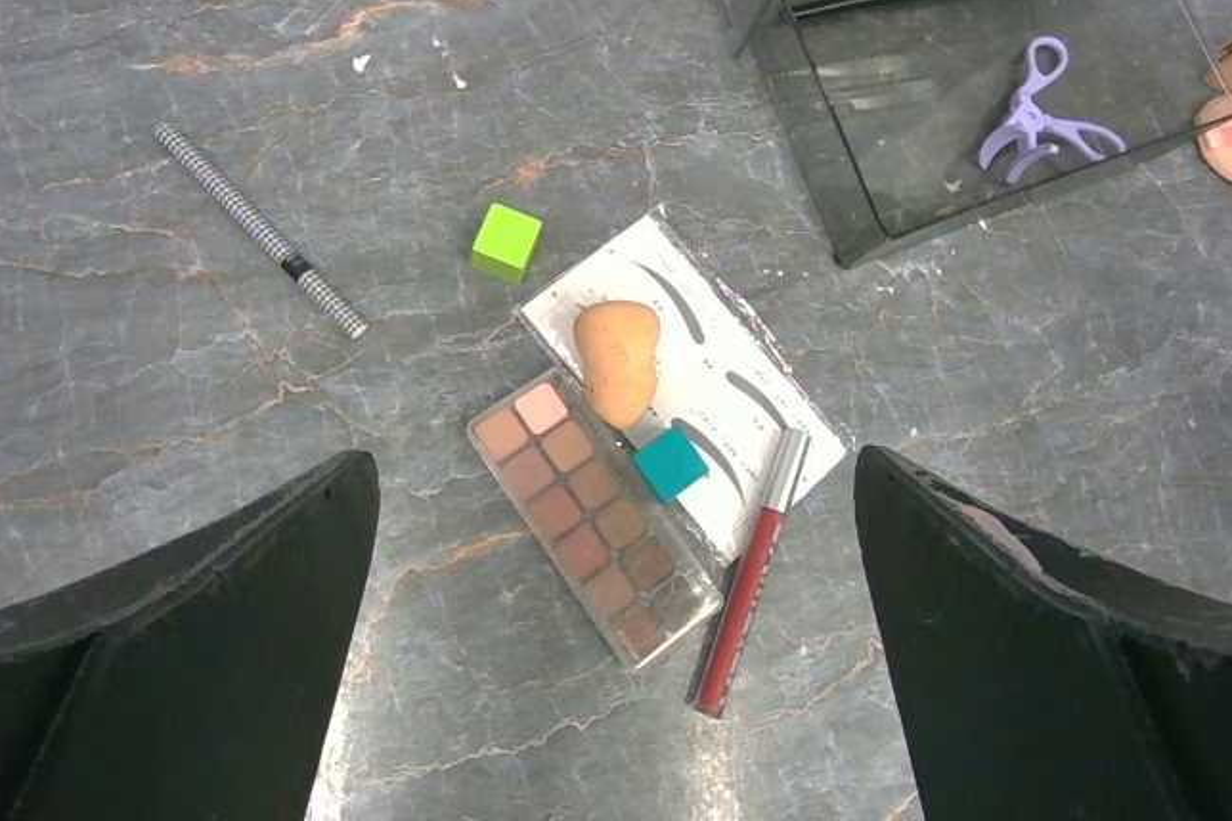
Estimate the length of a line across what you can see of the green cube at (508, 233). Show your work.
Real size ≈ 3.2 cm
Endpoints: (493, 276), (517, 210)
Size in the image = √((517 - 493)² + (276 - 210)²) = 70 px
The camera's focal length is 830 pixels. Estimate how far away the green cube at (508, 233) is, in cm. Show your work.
Distance from the camera = focal length × real size / size in the image = 830 × 3.2 / 70 = 37.9 cm
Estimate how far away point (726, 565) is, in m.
0.38
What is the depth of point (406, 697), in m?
0.34
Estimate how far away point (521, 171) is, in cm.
40.2
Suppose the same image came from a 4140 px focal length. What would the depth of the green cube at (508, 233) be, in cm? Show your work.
Distance from the camera = focal length × real size / size in the image = 4140 × 3.2 / 70 = 189.3 cm
